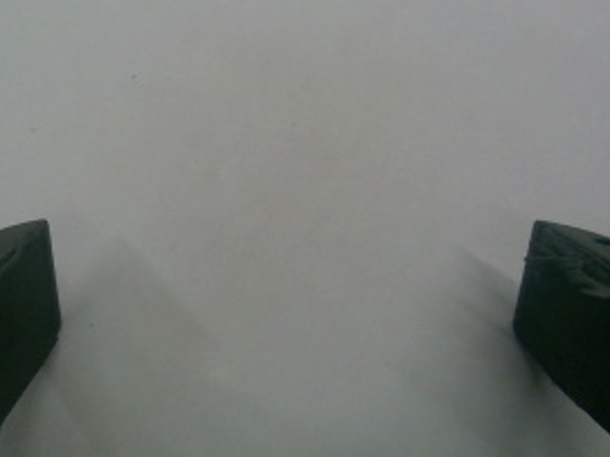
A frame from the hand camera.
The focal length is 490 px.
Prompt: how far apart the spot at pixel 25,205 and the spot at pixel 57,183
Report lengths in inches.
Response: 0.3 in

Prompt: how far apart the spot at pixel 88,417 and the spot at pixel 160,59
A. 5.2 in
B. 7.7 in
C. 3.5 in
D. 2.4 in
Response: C

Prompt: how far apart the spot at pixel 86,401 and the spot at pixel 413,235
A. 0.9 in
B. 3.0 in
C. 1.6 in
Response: B

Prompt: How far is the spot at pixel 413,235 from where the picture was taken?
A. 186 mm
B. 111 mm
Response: B

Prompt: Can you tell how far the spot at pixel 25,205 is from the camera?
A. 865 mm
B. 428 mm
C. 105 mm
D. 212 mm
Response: C

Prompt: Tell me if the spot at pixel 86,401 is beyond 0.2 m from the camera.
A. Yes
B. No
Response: B

